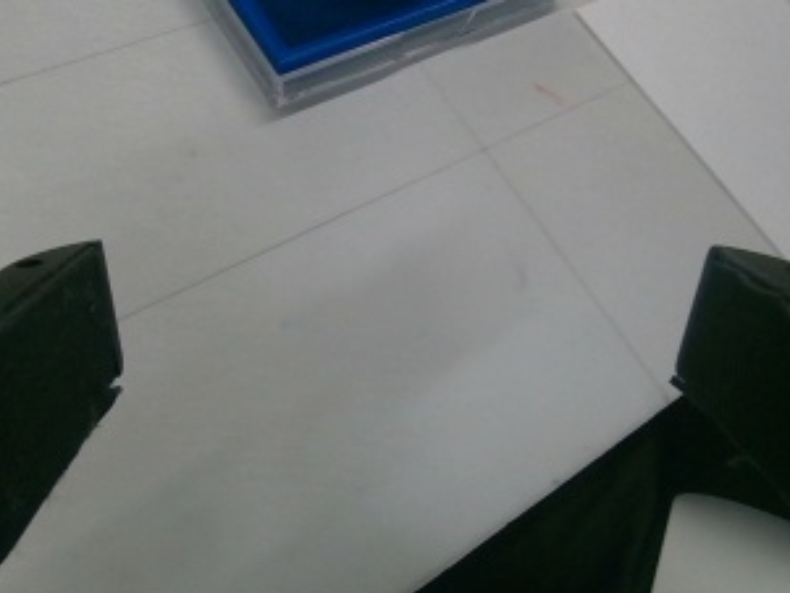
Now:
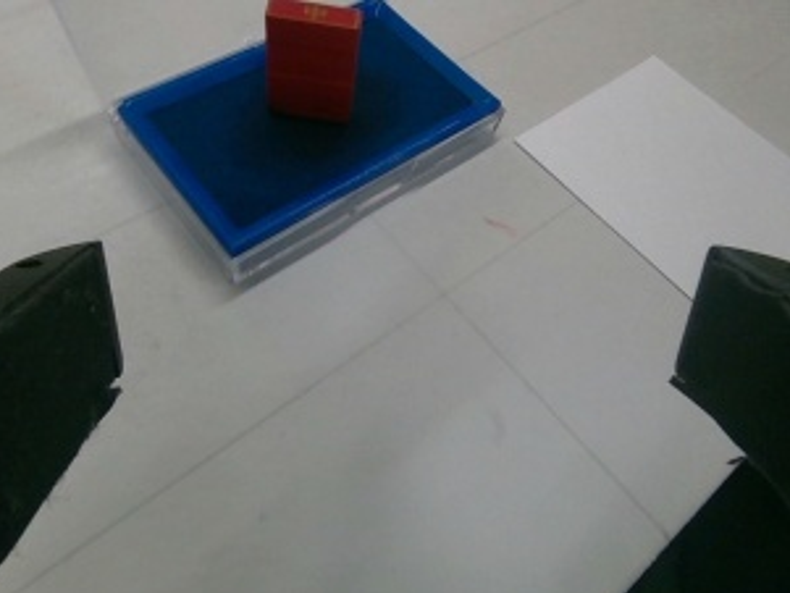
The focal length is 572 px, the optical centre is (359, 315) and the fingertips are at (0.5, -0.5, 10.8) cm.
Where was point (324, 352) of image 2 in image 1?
[359, 186]
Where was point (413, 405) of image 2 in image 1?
[440, 247]
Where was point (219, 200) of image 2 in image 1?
[269, 12]
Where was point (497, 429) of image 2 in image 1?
[520, 280]
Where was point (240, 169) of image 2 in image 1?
out of view
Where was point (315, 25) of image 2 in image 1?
out of view
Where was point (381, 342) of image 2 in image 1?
[417, 185]
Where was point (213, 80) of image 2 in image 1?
out of view
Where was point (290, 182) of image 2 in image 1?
[343, 9]
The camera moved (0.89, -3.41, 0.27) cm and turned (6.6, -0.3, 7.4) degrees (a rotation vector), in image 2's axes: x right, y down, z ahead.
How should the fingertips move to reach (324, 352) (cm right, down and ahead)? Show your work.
Same point in image 1: (359, 186)
Lens distortion: small
With the camera's turn undone = (359, 186) rotated by (-6.6, 0.3, -7.4) degrees = (350, 254)
Disparity in y = 254 − 352 = -98 px
Pixels from centre = 254 − 315 = -61 px
Depth = (focal length × move down − pixels from centre × move ahead) / disparity = (572 × (-3.41) − (-61) × 0.27) / (-98) = (-1950.52 − (-16.47)) / (-98) = -1934.05 / (-98) = 19.7 cm
Right of the camera = (x − centre x) × depth / focal length = (324 − 359) × 19.7 / 572 = -1.2 cm
Down from the camera = (y − centre y) × depth / focal length = (352 − 315) × 19.7 / 572 = 1.3 cm
Offset = (right, down, depth) − fingertips = (-1.2, 1.3, 19.7) − (0.5, -0.5, 10.8) = (-1.7, 1.8, 8.9) cm
Between the fingers? no
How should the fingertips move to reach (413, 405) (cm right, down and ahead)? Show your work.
Same point in image 1: (440, 247)
Lens distortion: small
With the camera's turn undone = (440, 247) rotated by (-6.6, 0.3, -7.4) degrees = (437, 303)
Disparity in y = 303 − 405 = -102 px
Pixels from centre = 303 − 315 = -12 px
Depth = (focal length × move down − pixels from centre × move ahead) / disparity = (572 × (-3.41) − (-12) × 0.27) / (-102) = (-1950.52 − (-3.24)) / (-102) = -1947.28 / (-102) = 19.1 cm
Right of the camera = (x − centre x) × depth / focal length = (413 − 359) × 19.1 / 572 = 1.8 cm
Down from the camera = (y − centre y) × depth / focal length = (405 − 315) × 19.1 / 572 = 3.0 cm
Offset = (right, down, depth) − fingertips = (1.8, 3.0, 19.1) − (0.5, -0.5, 10.8) = (1.3, 3.5, 8.3) cm
Between the fingers? no
